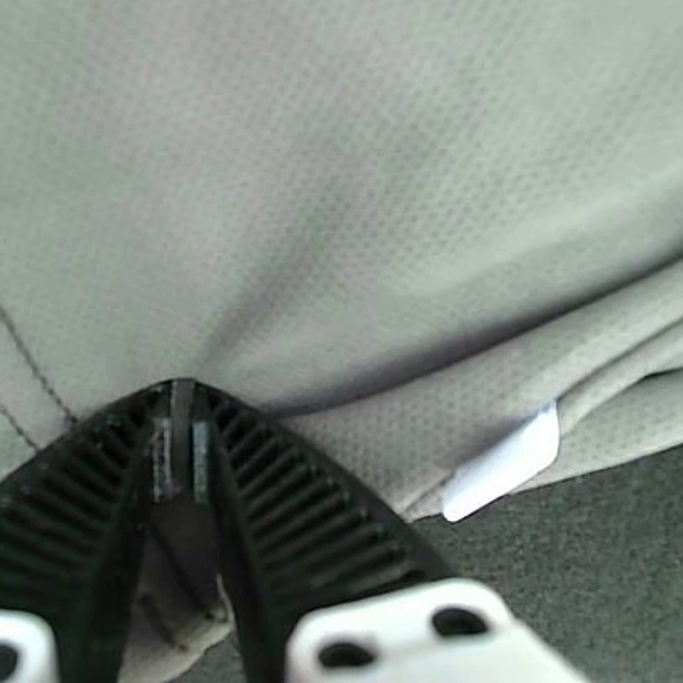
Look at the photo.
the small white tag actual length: 31 mm
